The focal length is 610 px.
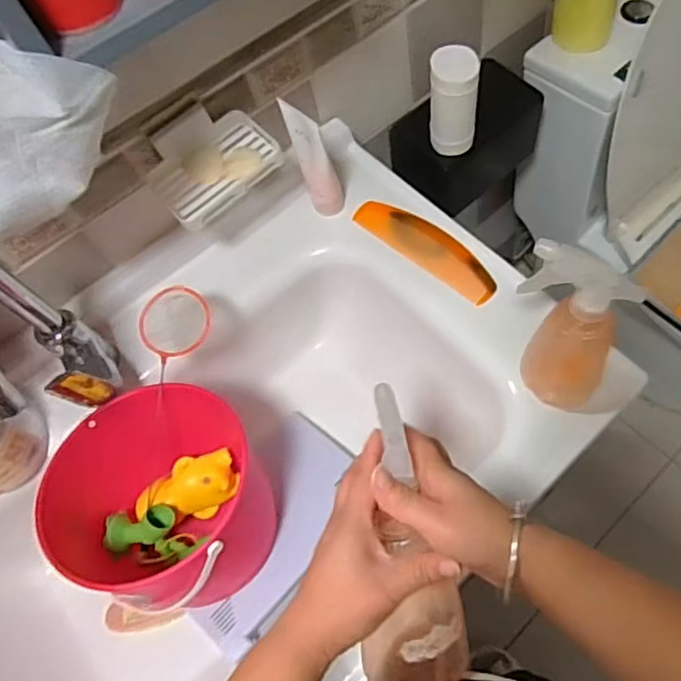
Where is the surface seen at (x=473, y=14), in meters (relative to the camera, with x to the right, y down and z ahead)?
(0.191, -0.463, 0.837)

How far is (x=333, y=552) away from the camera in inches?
15.93

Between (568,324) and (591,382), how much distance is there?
8.5 cm

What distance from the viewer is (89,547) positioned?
2.065 feet

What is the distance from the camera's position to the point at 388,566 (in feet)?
1.31

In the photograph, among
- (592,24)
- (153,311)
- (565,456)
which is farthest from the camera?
(592,24)

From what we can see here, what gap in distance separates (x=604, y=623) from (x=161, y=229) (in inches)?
24.76

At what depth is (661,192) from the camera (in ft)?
3.73

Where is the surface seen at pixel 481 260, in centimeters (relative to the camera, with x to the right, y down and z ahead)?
(16.2, -9.1, 67.4)

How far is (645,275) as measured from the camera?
1066 millimetres

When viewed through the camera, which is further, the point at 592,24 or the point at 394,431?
the point at 592,24

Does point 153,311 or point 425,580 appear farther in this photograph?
point 153,311

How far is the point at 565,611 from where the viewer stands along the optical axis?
34.9 cm

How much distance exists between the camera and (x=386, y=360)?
2.451 feet

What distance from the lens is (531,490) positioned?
22.34 inches

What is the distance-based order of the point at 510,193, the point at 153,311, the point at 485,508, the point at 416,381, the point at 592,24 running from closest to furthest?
the point at 485,508, the point at 153,311, the point at 416,381, the point at 592,24, the point at 510,193

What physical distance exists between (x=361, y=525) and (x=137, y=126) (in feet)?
1.50

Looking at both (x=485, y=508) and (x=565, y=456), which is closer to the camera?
(x=485, y=508)

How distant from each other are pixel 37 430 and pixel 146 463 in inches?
4.39

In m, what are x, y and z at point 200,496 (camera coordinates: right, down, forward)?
(-0.144, 0.167, 0.690)

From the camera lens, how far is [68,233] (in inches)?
26.08

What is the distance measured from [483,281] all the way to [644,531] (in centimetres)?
90.8

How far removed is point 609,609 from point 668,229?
950 millimetres
